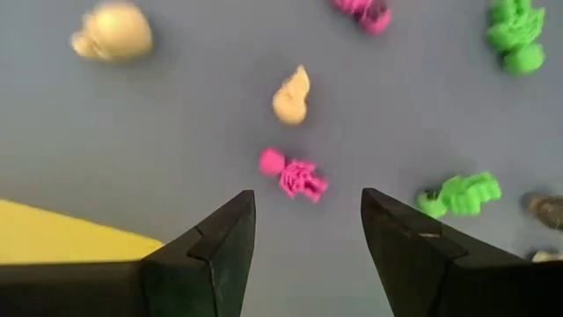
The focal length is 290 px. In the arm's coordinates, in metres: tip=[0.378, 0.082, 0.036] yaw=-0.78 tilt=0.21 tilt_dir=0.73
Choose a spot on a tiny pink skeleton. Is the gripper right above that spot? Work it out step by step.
Tiny pink skeleton: pixel (300, 180)
Spot straight below the gripper: (301, 187)
Error right in the image ≈ -0.001 m
Error up in the image ≈ 0.004 m
Image right, in the arm's axes = (cos(yaw), sin(yaw)) = (cos(-0.78), sin(-0.78)) = (0.711, -0.703)
Image up, in the arm's axes = (-sin(yaw), cos(yaw)) = (0.703, 0.711)
Move = error right × image right + error up × image up = -0.001 × (0.711, -0.703) + 0.004 × (0.703, 0.711) = (0.002, 0.004) m
Target = tip + move = (0.378, 0.082) + (0.002, 0.004) = (0.380, 0.086) m
Distance to move = √(0.002² + 0.004²) = 0.004 m
Lined up (within 0.02 m)? 0.004 < 0.02, so yes
